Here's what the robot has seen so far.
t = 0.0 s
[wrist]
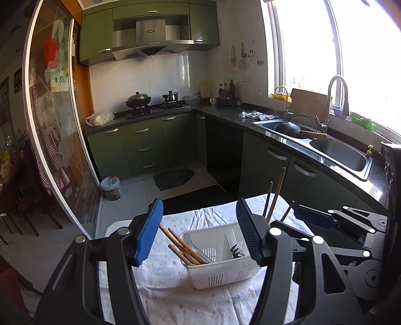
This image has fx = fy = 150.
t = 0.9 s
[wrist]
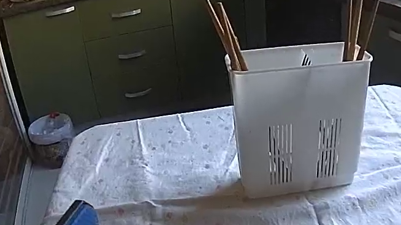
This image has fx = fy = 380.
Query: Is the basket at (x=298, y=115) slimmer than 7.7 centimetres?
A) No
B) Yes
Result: A
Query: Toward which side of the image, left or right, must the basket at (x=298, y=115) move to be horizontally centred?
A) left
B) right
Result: A
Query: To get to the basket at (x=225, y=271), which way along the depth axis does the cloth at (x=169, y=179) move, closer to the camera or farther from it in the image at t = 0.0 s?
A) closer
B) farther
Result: A
